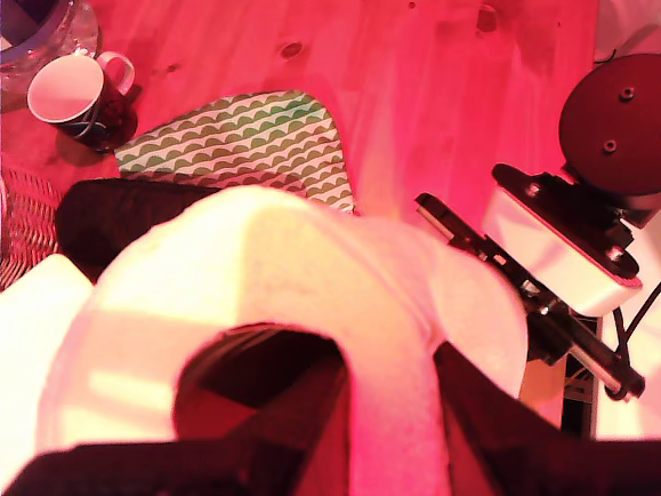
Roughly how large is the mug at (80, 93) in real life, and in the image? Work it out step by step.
Real size ≈ 9.2 cm
Edges: (79, 55), (83, 143)
Size in the image = √((83 − 79)² + (143 − 55)²) = 88 px
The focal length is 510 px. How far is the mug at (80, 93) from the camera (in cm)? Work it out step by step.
Distance from the camera = focal length × real size ÷ size in the image = 510 × 9.2 ÷ 88 = 53.3 cm
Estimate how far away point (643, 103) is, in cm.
21.9
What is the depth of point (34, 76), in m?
0.594
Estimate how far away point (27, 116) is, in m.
0.624
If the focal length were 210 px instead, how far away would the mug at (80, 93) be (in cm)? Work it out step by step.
Distance from the camera = focal length × real size ÷ size in the image = 210 × 9.2 ÷ 88 = 22.0 cm
